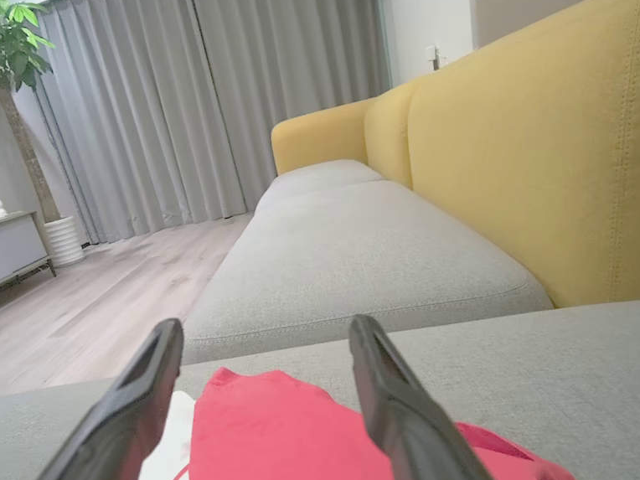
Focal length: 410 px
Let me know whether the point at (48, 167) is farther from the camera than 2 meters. yes
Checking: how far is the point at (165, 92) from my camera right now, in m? Around 3.484 meters.
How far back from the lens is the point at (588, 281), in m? About 0.569 meters from the camera.
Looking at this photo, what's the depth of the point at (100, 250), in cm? 338.1 centimeters from the camera.
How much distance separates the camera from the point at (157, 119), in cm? I'd say 353.2 centimeters.
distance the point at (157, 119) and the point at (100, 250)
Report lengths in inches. It's about 48.2 inches.
